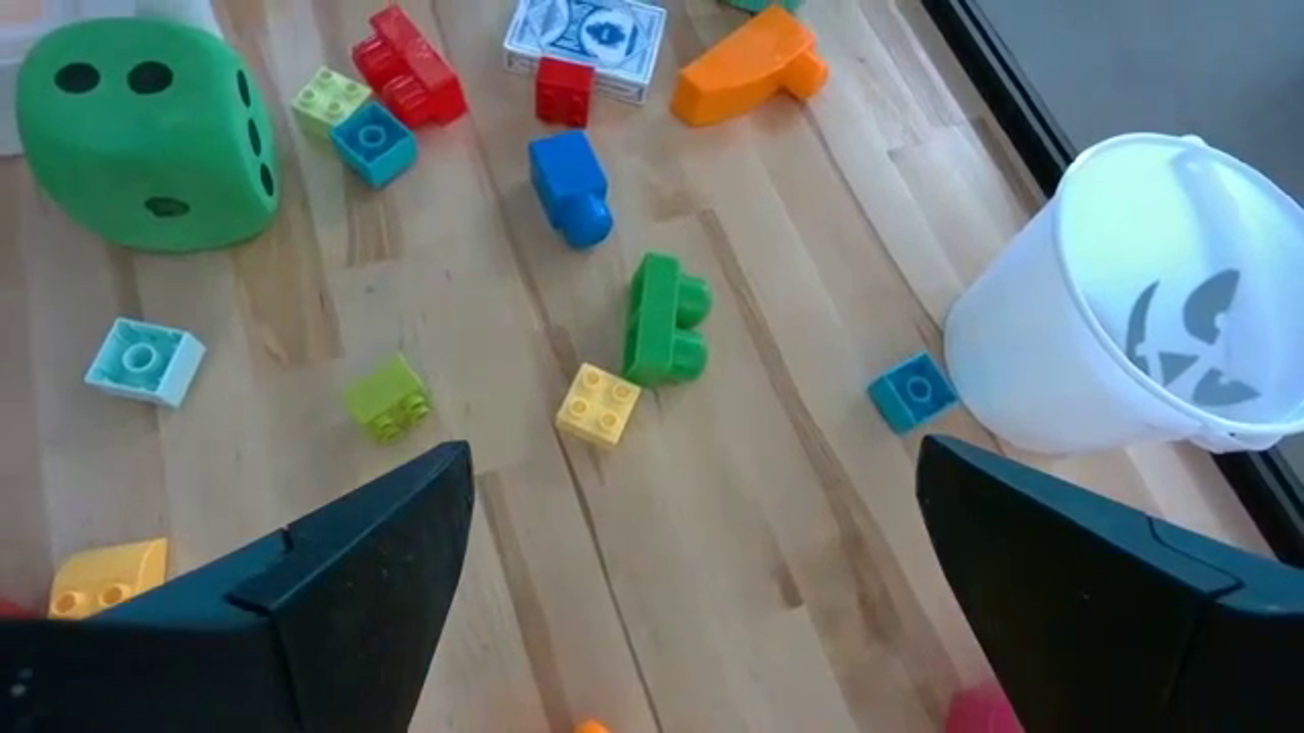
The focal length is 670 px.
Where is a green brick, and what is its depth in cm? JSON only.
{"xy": [661, 318], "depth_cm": 33.4}
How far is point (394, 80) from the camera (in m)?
0.37
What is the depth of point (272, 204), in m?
0.34
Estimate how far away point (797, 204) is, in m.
0.41
